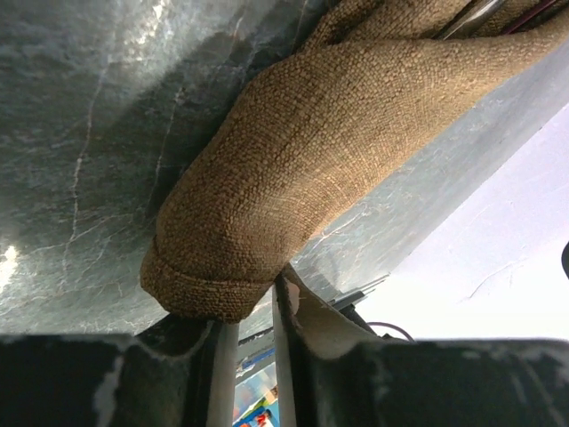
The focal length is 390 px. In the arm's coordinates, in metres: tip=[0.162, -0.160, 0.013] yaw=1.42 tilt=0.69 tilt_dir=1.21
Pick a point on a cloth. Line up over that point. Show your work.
Cloth: pixel (340, 110)
Going straight down, the gripper lands at: (238, 245)
Gap right in the picture ≈ 0.017 m
Gap up in the picture ≈ 0.076 m
Picture right, in the arm's axes = (cos(yaw), sin(yaw)) = (cos(1.42), sin(1.42)) = (0.150, 0.989)
Picture up, in the arm's axes = (-sin(yaw), cos(yaw)) = (-0.989, 0.150)
Move = gap right · picture right + gap up · picture up = 0.017 · (0.150, 0.989) + 0.076 · (-0.989, 0.150) = (-0.073, 0.028) m
Target = tip + move = (0.162, -0.160) + (-0.073, 0.028) = (0.089, -0.132) m
Distance to move = √((-0.073)² + 0.028²) = 0.078 m
Lined up already (within 0.02 m)? 0.078 ≥ 0.02, so no
